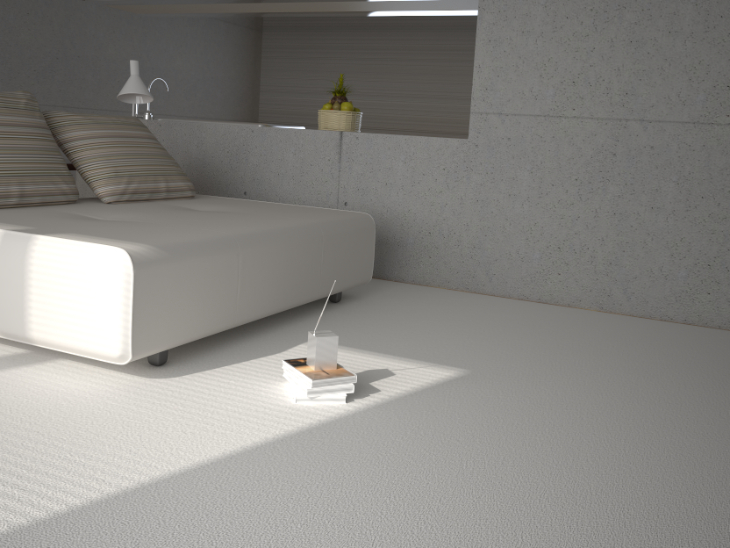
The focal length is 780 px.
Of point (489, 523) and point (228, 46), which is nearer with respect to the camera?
point (489, 523)

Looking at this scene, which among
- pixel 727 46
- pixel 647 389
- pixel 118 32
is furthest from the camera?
pixel 118 32

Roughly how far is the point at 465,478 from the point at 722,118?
3089mm

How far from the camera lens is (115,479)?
2.20 m

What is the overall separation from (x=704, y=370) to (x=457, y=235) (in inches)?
76.3

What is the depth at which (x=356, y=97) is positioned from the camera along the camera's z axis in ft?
32.2

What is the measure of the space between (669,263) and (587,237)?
504 mm

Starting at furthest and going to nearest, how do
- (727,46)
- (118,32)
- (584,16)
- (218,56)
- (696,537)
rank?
(218,56)
(118,32)
(584,16)
(727,46)
(696,537)

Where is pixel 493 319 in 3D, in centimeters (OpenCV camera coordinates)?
(73, 25, 444)

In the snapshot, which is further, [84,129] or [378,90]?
[378,90]

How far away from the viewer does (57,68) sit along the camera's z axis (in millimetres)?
7316

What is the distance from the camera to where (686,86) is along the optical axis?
14.6ft

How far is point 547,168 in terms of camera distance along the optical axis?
4.86m

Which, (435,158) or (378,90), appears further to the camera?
(378,90)

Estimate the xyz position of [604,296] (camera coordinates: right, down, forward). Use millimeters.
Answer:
(1488, 137, 4816)

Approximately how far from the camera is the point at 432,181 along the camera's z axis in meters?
5.20

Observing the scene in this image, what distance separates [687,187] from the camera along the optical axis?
4521 millimetres

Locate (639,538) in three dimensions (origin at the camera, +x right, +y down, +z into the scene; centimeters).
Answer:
(71, 68, 204)

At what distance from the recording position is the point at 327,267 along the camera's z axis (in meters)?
4.24

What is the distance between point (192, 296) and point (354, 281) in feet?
4.98

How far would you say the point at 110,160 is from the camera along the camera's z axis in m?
4.42

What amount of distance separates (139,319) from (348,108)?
3.22m

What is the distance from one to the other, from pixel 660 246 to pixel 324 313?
2.06 m
